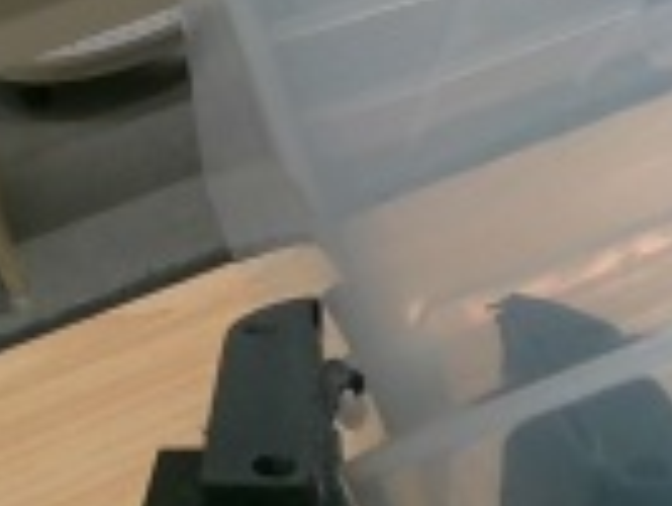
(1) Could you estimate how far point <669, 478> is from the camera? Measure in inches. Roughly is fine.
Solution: Looks like 3in.
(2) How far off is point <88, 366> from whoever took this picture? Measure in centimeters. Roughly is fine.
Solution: I'd say 46cm.
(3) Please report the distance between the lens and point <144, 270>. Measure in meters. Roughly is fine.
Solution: It's roughly 1.54m from the lens.
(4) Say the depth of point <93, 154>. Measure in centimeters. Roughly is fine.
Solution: It's about 182cm away.
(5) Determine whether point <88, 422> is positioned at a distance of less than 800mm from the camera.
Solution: Yes.
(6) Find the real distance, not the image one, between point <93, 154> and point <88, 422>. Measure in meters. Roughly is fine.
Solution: My estimate is 1.44m.
